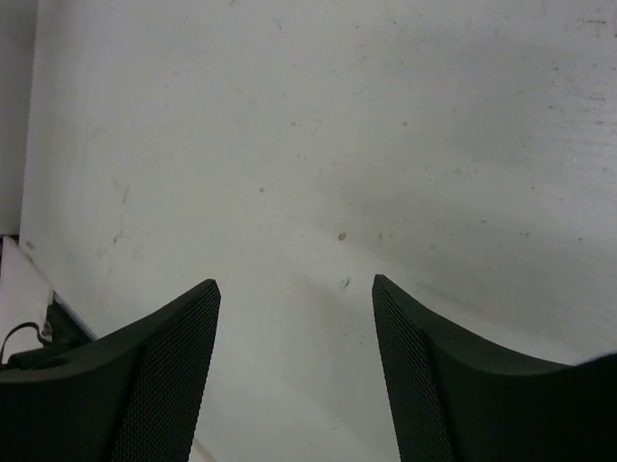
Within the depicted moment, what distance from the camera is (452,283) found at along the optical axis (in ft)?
0.62

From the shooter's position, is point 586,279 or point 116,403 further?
point 586,279

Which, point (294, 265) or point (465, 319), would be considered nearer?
point (465, 319)

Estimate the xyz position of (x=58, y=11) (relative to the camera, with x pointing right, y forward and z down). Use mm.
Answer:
(-301, 472, -264)

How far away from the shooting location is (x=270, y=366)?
0.869 feet

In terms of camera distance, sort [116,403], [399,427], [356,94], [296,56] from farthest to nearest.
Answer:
1. [296,56]
2. [356,94]
3. [399,427]
4. [116,403]

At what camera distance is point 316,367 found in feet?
0.79

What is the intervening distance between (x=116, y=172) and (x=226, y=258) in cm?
18.3

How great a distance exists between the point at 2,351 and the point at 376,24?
717 mm

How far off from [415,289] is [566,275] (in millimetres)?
66

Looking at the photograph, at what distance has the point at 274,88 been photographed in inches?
10.13

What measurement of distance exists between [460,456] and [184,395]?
74mm

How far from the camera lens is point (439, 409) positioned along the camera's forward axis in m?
0.08

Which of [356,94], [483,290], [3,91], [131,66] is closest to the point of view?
[483,290]

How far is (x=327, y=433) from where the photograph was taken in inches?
9.32

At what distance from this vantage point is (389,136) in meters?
0.21

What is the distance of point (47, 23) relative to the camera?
49.3cm

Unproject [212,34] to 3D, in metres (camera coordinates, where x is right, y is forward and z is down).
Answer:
(-0.072, 0.295, -0.147)

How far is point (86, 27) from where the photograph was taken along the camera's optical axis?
425 mm

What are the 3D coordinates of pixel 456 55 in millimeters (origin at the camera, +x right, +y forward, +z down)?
(70, 186, -83)

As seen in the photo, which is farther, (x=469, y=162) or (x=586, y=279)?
(x=469, y=162)

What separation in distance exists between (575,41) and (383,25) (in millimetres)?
91

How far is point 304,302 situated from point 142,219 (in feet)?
0.65
